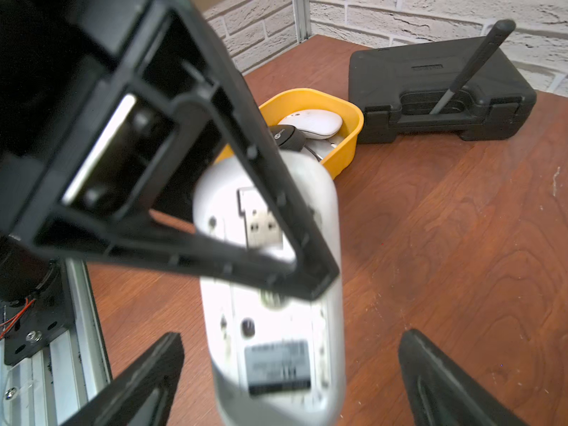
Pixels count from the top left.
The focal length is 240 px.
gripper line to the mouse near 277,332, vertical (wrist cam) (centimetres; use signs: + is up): +1.4
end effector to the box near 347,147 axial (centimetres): 25.6
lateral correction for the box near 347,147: right
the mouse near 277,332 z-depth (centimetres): 8.4
